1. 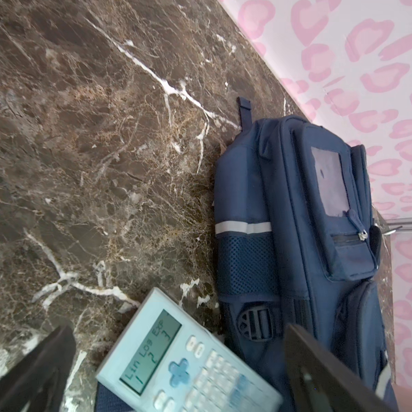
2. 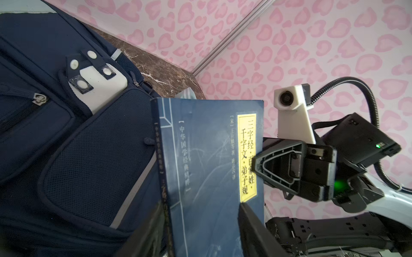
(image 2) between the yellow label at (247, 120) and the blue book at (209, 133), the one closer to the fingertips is the blue book.
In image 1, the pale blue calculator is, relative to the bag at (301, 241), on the left.
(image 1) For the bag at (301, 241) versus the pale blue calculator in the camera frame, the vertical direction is up.
